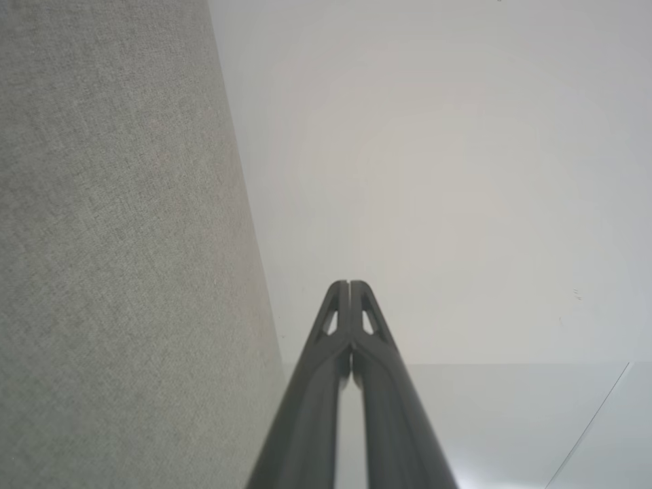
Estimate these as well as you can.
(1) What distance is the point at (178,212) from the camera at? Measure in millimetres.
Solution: approx. 255 millimetres
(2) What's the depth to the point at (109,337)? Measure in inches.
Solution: approx. 7.5 inches
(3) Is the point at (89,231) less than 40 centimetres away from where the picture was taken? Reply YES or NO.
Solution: YES
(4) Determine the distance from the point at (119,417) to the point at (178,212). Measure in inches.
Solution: approx. 5.3 inches
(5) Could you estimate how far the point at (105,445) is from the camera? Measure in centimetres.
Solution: approx. 18.9 centimetres
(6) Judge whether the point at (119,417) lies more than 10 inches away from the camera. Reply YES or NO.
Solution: NO
